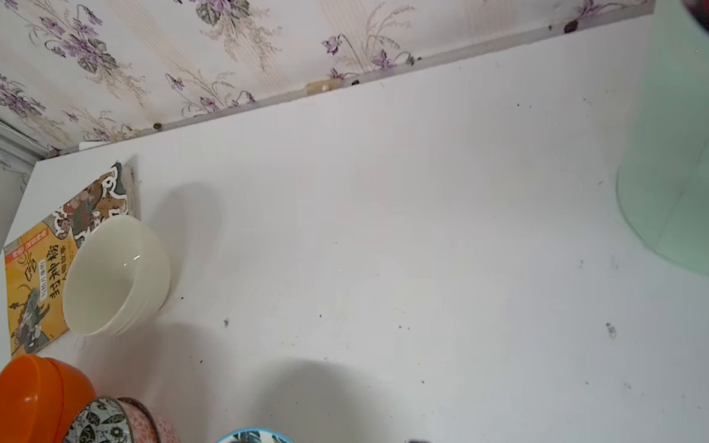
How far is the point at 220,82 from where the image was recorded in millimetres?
482

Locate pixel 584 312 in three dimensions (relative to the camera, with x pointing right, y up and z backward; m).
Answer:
(0.138, -0.052, -0.258)

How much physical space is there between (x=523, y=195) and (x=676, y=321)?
0.356 ft

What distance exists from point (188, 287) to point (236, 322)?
79 millimetres

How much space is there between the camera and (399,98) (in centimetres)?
37.8

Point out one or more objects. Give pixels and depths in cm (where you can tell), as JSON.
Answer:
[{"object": "orange bowls", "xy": [21, 424]}, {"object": "cream bowl", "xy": [114, 273], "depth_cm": 42.0}, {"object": "booklet", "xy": [40, 273], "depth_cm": 50.8}]

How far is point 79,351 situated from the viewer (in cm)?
44.3

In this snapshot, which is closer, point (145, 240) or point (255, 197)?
point (145, 240)

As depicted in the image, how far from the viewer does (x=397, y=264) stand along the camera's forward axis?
0.32 meters

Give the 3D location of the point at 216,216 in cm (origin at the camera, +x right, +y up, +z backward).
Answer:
(-14.9, 0.5, -42.4)

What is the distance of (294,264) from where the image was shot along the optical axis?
35.8 cm

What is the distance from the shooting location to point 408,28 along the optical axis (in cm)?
38.6

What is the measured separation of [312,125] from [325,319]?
0.19 m

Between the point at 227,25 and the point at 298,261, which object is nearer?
the point at 298,261

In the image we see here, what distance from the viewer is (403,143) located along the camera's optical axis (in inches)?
14.10

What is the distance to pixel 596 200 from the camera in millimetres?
279

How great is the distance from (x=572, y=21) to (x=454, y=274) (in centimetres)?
22.6

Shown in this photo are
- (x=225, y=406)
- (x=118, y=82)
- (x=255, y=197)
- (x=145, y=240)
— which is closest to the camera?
(x=225, y=406)
